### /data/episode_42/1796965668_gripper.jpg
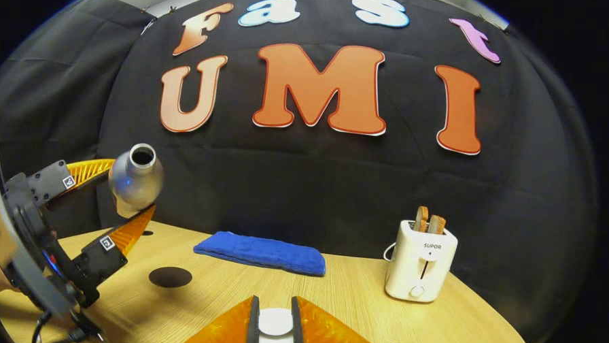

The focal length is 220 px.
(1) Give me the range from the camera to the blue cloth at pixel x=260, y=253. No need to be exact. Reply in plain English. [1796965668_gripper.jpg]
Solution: I'd say 545 mm.
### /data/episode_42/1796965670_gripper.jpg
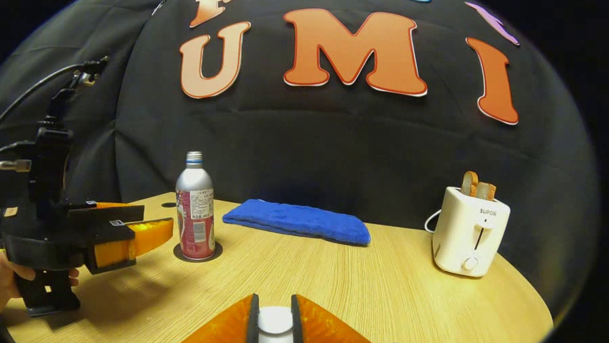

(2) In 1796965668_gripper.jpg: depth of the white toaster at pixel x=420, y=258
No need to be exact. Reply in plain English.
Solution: Depth: 355 mm.
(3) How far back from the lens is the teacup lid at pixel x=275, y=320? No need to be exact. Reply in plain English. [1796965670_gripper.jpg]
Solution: The teacup lid at pixel x=275, y=320 sits about 99 mm away.
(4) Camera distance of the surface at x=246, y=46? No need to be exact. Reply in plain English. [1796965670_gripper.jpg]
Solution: 584 mm.
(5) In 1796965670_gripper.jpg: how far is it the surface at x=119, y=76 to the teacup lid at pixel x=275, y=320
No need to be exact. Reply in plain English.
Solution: Approximately 1242 mm.
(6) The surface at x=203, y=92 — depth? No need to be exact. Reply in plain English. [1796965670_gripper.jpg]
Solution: The camera is 660 mm from the surface at x=203, y=92.
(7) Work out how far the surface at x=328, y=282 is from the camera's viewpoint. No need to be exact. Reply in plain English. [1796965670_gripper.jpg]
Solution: Maybe 309 mm.
